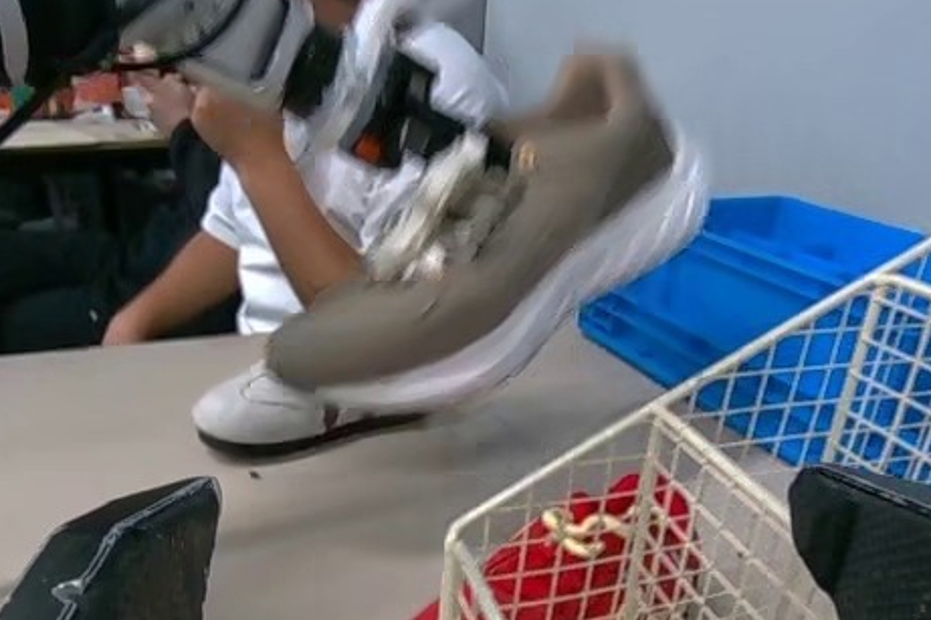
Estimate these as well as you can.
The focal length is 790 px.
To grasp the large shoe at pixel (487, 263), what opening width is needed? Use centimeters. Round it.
9 centimetres.
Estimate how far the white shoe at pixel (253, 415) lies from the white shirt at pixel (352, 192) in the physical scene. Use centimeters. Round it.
43 centimetres.
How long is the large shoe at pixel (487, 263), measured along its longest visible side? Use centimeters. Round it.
19 centimetres.
